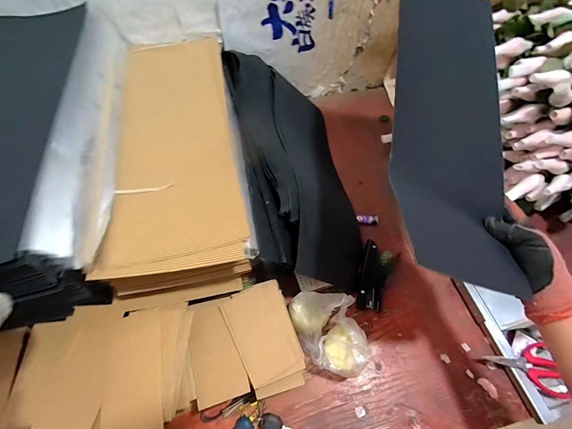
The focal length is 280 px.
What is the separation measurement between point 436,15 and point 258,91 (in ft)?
1.24

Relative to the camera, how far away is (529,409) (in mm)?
501

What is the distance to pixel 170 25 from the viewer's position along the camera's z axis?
27.27 inches

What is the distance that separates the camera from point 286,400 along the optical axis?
0.51 metres

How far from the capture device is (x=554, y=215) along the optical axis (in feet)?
2.32

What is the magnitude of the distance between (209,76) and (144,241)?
42.0 centimetres

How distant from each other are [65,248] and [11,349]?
0.24 m

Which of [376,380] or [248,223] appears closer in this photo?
[248,223]

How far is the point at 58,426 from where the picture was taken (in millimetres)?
389

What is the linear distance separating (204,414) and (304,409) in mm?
173

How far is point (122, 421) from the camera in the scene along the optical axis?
0.37m

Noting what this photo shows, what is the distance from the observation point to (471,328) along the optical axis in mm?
574

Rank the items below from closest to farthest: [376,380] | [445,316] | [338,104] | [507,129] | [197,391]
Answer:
1. [197,391]
2. [376,380]
3. [445,316]
4. [507,129]
5. [338,104]

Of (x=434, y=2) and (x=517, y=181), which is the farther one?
(x=517, y=181)

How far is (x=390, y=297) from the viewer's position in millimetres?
601

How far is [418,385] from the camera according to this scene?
20.57 inches

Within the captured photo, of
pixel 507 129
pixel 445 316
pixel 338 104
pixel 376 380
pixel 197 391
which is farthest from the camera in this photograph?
pixel 338 104

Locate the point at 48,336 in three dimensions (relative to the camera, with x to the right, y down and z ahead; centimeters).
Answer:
(-37.9, 19.4, 45.4)

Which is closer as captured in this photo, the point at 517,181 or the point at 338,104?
the point at 517,181

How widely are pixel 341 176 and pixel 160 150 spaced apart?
1.559ft

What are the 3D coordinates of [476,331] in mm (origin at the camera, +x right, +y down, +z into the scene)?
(380, 234, 568)

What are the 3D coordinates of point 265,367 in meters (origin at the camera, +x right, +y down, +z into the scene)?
(-0.033, 0.241, 0.449)

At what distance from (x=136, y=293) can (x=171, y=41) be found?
2.054 ft
